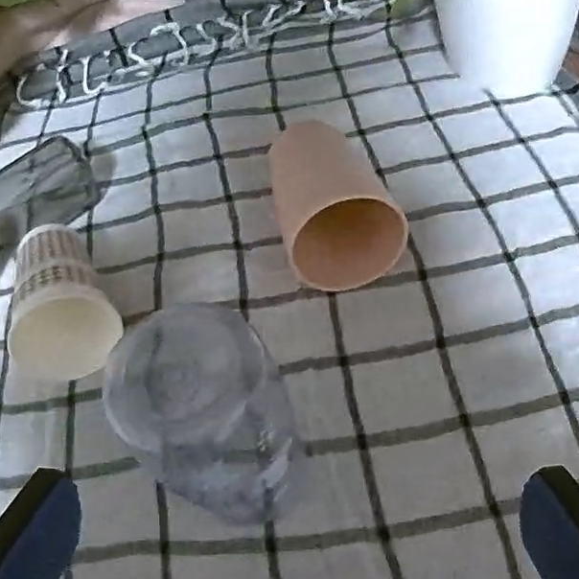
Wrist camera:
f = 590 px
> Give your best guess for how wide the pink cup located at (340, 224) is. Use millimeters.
66mm
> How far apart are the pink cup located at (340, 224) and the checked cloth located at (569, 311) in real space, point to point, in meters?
0.157m
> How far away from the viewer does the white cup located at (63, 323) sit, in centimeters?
34.0cm
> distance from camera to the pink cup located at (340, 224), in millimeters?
383mm
